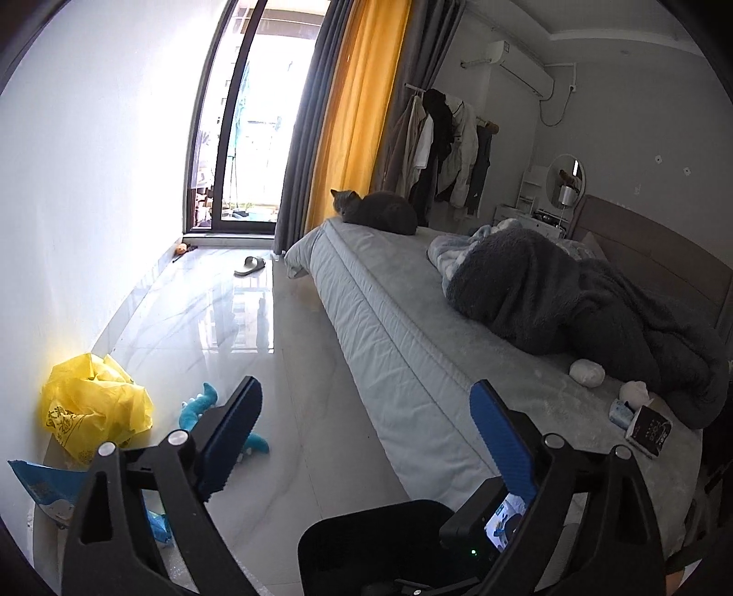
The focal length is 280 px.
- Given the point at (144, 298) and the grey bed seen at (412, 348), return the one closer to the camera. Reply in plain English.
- Going with the grey bed seen at (412, 348).
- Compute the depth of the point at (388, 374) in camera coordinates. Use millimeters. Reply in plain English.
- The camera is 499 millimeters from the point at (388, 374).
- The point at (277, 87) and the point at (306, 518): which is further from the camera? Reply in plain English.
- I think the point at (277, 87).
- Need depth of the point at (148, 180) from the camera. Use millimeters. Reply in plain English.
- 978 millimeters from the camera.
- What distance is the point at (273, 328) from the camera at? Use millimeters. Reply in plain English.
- That's 1111 millimeters.
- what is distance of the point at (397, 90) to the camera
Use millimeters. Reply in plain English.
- Maybe 1553 millimeters.
